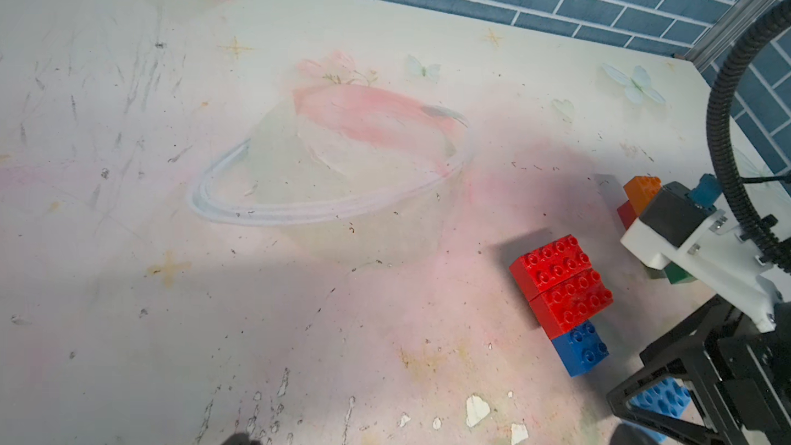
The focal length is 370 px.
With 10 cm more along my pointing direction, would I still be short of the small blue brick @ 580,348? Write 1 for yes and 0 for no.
1
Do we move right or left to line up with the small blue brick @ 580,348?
right
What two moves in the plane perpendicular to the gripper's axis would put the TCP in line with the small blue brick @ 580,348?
right by 11.4 cm / down by 12.4 cm
